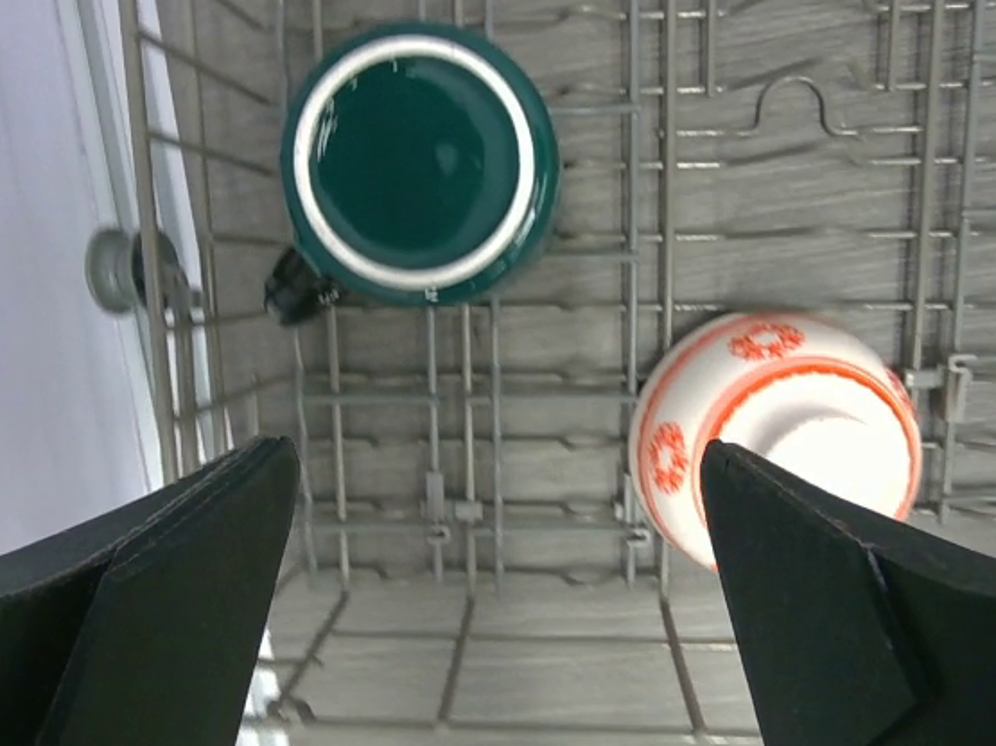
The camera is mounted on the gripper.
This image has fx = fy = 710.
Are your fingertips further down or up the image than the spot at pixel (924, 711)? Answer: Up.
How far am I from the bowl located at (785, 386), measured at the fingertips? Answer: 137 millimeters.
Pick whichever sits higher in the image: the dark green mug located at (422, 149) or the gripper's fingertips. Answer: The dark green mug located at (422, 149).
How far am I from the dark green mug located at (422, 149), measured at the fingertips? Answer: 98 millimeters.
